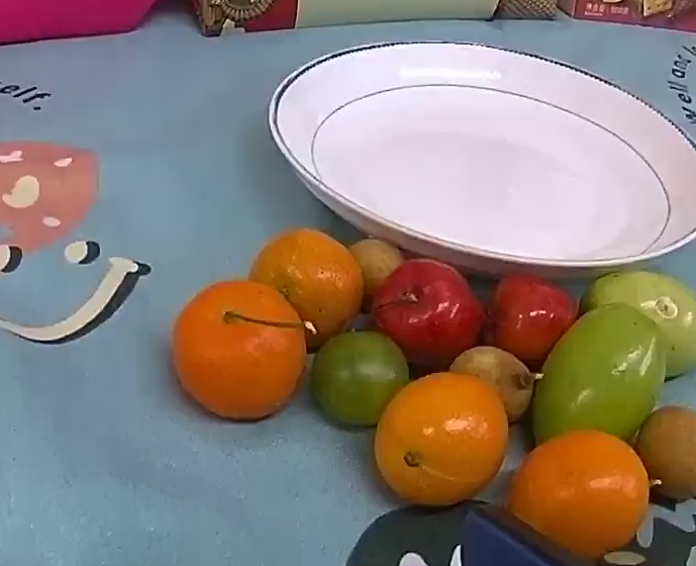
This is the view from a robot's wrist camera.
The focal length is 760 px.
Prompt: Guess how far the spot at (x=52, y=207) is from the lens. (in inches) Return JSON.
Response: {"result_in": 11.3}

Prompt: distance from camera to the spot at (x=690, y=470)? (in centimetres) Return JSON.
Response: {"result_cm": 20.2}

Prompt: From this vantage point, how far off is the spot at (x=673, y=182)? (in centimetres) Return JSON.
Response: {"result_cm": 33.1}

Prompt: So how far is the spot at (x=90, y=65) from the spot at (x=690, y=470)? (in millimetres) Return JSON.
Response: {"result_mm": 360}

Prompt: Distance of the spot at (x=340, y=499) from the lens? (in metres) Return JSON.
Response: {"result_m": 0.199}

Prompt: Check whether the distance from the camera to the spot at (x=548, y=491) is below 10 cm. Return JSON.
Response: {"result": false}

